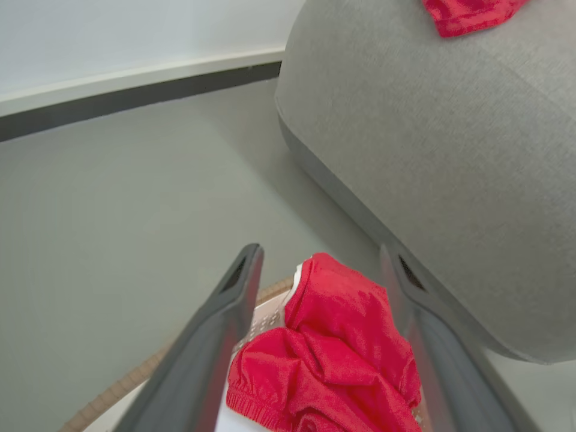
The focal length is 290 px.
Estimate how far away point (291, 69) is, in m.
0.396
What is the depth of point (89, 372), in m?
0.301
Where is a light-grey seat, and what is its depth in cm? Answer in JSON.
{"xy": [496, 141], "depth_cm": 27.2}
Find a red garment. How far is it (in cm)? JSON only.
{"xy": [323, 375], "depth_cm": 25.6}
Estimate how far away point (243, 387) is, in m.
0.265
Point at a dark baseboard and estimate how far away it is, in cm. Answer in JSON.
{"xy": [195, 86], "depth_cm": 56.1}
